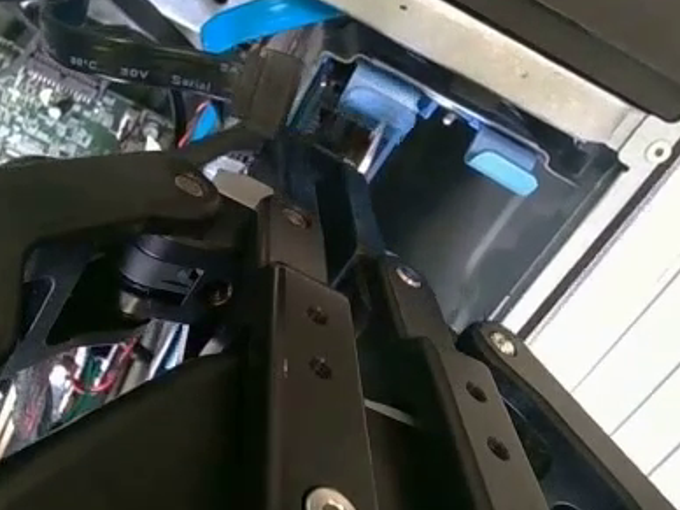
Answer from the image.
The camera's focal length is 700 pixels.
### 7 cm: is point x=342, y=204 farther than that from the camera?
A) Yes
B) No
A

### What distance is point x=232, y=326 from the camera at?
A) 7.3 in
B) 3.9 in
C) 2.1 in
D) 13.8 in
B

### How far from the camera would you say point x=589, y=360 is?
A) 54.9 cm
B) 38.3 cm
B

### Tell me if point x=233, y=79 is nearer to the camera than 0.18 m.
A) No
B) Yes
B

